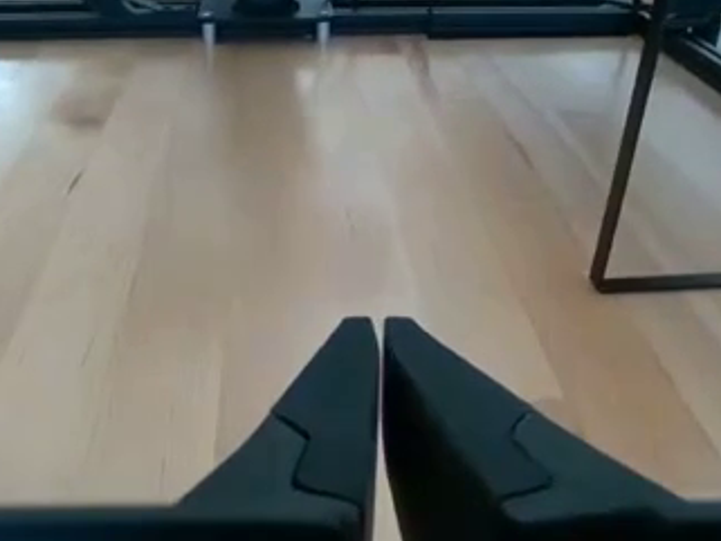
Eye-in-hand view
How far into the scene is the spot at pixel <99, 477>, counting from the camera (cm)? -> 25.9
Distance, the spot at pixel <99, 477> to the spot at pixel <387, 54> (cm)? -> 47.9
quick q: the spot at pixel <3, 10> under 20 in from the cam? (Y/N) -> N
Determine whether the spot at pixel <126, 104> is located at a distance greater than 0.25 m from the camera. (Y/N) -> Y
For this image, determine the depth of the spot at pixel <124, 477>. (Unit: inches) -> 10.2
